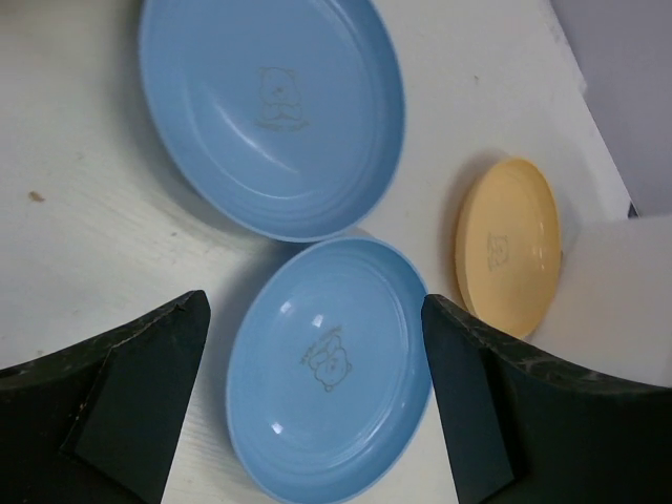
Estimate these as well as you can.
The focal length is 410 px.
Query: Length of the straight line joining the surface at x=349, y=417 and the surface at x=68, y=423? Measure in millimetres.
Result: I'd say 287 millimetres.
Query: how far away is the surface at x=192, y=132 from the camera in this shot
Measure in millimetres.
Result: Roughly 245 millimetres from the viewpoint.
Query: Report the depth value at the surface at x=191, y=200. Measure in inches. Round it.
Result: It's 10 inches away.
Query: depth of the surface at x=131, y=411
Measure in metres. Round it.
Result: Roughly 0.10 metres.
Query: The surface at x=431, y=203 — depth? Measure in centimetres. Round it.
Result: Somewhere near 39 centimetres.
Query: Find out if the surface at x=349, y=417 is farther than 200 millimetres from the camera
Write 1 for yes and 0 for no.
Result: 1
